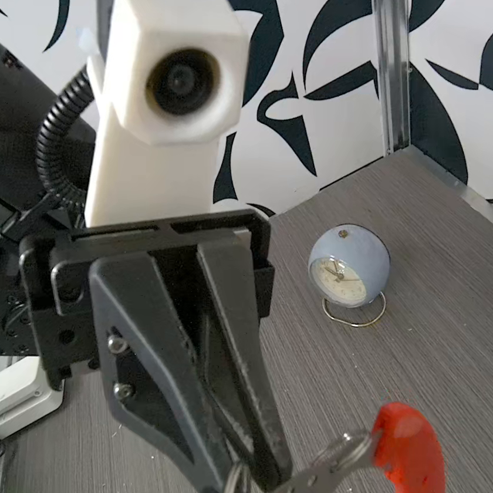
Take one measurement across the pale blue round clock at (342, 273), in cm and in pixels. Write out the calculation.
Physical span ≈ 8.7 cm
Edge pixels: (308, 270), (387, 278)
Span in pixels = √((387 - 308)² + (278 - 270)²) = 79 px
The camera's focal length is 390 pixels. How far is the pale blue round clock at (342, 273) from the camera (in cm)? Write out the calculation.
Depth = focal length × physical span / span in pixels = 390 × 8.7 / 79 = 42.9 cm
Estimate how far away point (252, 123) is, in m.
0.607
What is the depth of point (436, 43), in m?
0.509
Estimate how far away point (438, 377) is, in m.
0.404
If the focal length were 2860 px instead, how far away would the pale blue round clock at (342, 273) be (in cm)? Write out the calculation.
Depth = focal length × physical span / span in pixels = 2860 × 8.7 / 79 = 315.0 cm
